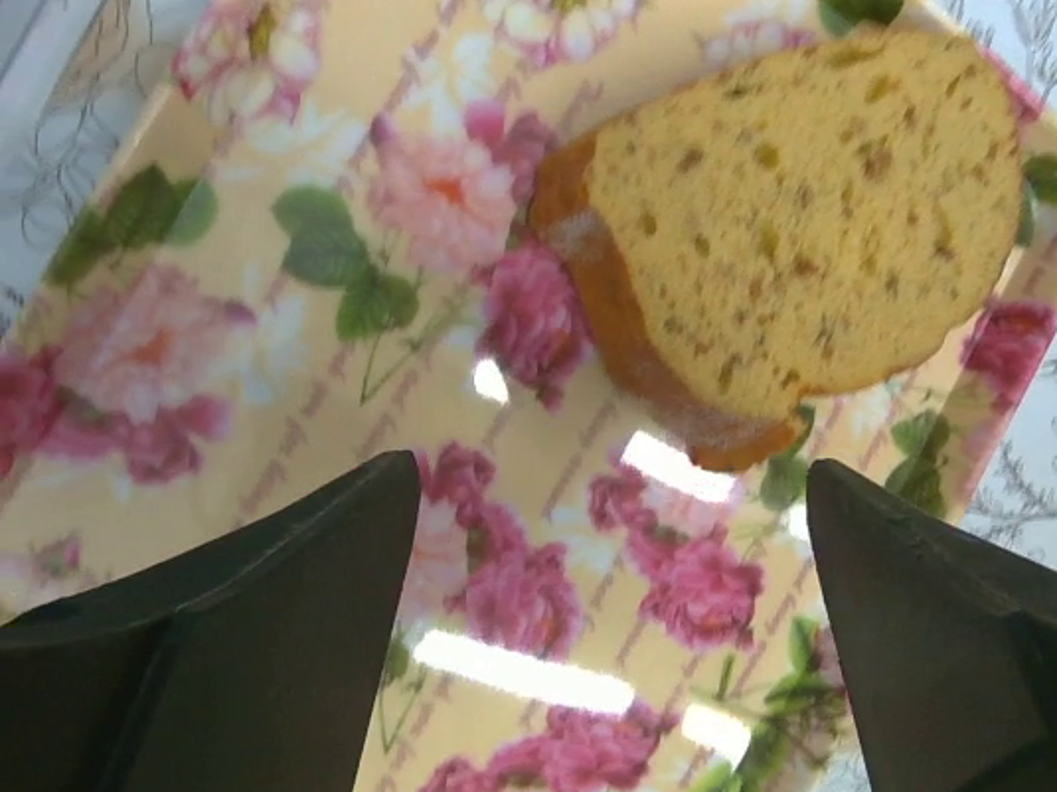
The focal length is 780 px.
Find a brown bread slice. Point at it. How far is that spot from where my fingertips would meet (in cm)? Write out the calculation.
Where the fingertips would meet: pixel (609, 476), depth ≈ 14.9 cm
Brown bread slice: pixel (811, 218), depth ≈ 17.2 cm
Ahead = object depth - fingertip depth = 17.2 - 14.9 = 2.3 cm
Right of the fingertips ≈ 4.5 cm
Down from the fingertips ≈ -5.5 cm
Straight-line distance = √(ahead² + right² + down²) = √(2.3² + 4.5² + (-5.5)²) = 7.5 cm
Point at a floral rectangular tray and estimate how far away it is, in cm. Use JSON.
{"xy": [238, 297], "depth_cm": 16.2}
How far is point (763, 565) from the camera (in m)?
0.208
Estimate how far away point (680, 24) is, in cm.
18.4
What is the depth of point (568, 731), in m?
0.196
